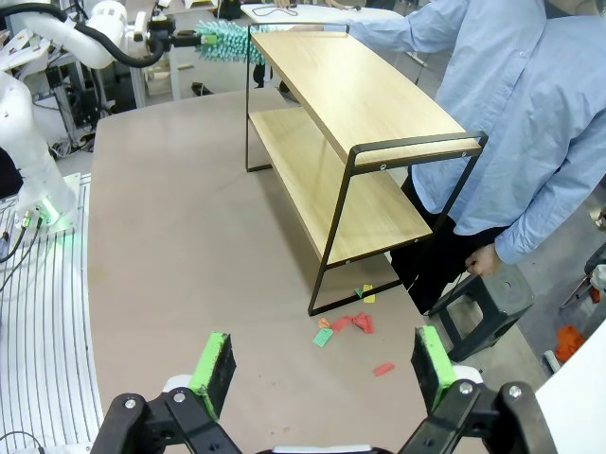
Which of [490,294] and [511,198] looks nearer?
[511,198]

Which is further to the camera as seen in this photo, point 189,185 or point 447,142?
point 189,185

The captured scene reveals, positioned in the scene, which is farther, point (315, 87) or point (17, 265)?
point (17, 265)

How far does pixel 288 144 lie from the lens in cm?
63.3

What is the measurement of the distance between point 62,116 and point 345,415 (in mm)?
2492

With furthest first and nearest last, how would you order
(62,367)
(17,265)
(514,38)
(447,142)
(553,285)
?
(553,285) → (17,265) → (62,367) → (514,38) → (447,142)

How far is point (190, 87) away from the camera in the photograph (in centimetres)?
263.3

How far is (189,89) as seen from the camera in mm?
2619

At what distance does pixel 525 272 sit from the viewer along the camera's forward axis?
1.801 meters

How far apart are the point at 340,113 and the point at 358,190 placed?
20.2cm

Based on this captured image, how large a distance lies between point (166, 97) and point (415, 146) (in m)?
2.648

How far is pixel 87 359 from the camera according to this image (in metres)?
0.606

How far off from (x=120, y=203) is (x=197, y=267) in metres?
0.267

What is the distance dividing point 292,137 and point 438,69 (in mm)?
3892

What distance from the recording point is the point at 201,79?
2.747m

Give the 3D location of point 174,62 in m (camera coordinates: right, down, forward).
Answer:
(-0.891, -1.219, 2.076)

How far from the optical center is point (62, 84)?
170.9cm

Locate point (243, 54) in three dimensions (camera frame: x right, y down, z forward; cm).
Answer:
(-14.9, -46.9, 78.8)

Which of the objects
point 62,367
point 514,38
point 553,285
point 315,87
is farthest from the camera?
point 553,285

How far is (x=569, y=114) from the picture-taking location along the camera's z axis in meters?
0.441

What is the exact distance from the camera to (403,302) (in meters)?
0.633

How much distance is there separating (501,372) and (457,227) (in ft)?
3.582

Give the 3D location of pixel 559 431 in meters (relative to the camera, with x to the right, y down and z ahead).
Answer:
(0.533, 0.405, 0.474)
